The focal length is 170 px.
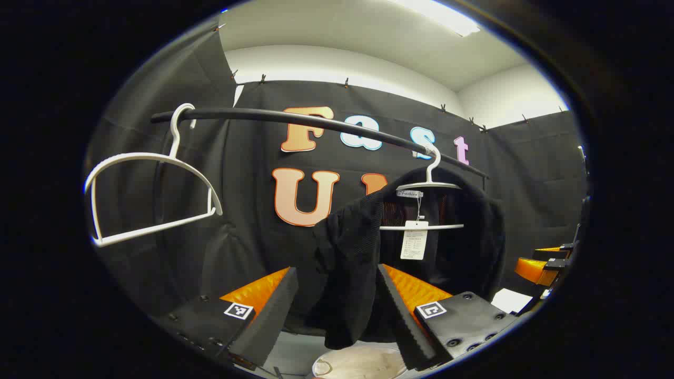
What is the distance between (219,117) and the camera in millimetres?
174

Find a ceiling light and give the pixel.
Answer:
(437, 13)

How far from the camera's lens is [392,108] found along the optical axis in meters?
0.958

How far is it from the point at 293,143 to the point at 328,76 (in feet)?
2.230

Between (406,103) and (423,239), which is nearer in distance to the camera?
(423,239)

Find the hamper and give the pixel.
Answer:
(360, 364)

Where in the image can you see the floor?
[292,347]

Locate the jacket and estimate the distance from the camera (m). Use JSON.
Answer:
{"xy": [347, 263], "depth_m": 0.281}

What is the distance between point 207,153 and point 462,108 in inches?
113.12

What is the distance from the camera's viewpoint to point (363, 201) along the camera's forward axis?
32.8 centimetres

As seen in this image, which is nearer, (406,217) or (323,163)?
(406,217)

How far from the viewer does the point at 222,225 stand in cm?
71.2

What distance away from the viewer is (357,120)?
0.923 metres

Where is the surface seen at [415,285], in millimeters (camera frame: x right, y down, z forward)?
(57, 77, 95)

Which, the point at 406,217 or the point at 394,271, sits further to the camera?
the point at 406,217

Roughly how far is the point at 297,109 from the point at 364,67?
2.574 ft

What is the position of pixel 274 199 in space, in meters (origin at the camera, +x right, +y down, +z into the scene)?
(-0.327, 0.048, 0.849)

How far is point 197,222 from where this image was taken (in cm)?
55.6

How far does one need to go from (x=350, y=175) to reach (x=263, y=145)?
527 mm

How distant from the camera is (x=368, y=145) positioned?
906 mm

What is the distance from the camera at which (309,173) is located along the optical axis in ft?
2.851
